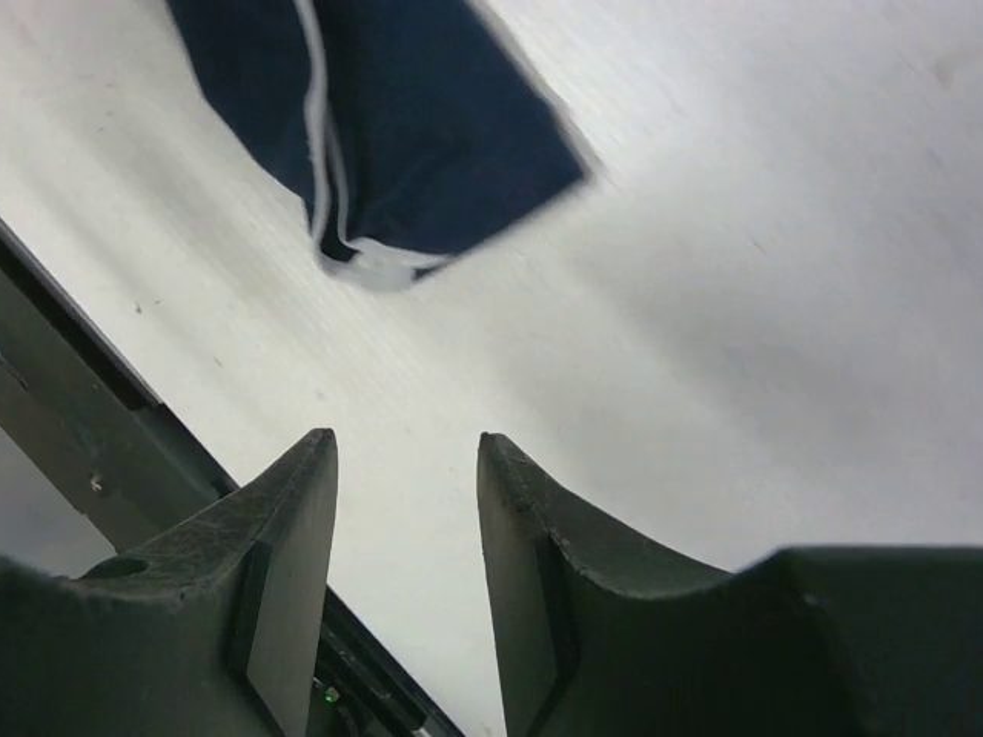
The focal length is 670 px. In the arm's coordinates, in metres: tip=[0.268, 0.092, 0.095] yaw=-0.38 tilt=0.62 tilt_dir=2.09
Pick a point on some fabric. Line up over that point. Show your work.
Fabric: pixel (375, 99)
Spot straight below the gripper: (537, 313)
Gap right in the picture ≈ -0.054 m
Gap up in the picture ≈ 0.061 m
Picture right, in the arm's axes = (cos(yaw), sin(yaw)) = (cos(-0.38), sin(-0.38)) = (0.929, -0.371)
Picture up, in the arm's axes = (-sin(yaw), cos(yaw)) = (0.371, 0.929)
Move = gap right × picture right + gap up × picture up = -0.054 × (0.929, -0.371) + 0.061 × (0.371, 0.929) = (-0.028, 0.077) m
New position = tip + move = (0.268, 0.092) + (-0.028, 0.077) = (0.240, 0.169) m
Length of the move = √((-0.028)² + 0.077²) = 0.082 m
Already lined up (within 0.02 m)? 0.082 ≥ 0.02, so no
